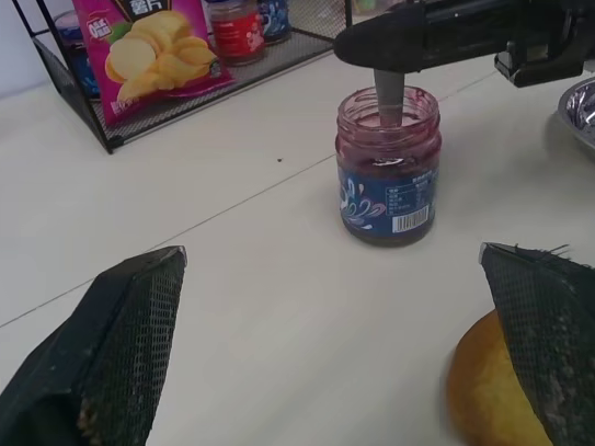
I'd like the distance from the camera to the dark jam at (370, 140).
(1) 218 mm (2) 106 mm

(1)

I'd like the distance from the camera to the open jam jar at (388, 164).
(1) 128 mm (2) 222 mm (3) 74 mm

(2)

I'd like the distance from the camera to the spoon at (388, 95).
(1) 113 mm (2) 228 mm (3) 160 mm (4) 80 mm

(2)

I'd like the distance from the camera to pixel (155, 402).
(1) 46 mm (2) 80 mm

(2)

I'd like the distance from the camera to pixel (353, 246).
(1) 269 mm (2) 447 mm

(1)

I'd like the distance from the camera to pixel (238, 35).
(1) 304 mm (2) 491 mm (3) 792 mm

(2)

